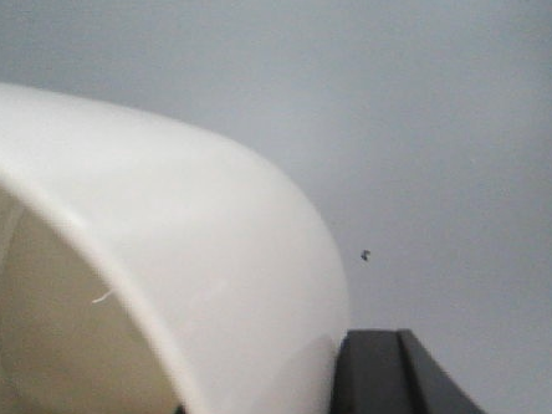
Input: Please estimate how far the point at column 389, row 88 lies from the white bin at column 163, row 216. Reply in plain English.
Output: approx 147.8 cm
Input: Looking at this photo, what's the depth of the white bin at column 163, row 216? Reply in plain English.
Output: Maybe 8.8 cm.
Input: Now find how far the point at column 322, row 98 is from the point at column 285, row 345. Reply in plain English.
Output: It's about 142.5 cm.
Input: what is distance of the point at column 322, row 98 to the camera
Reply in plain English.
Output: Its depth is about 148.8 cm.
